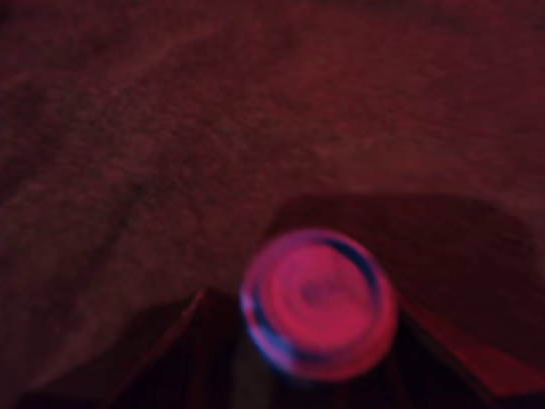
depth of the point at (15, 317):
13.2cm.
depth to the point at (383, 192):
17.1cm.
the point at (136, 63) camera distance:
19.9cm.
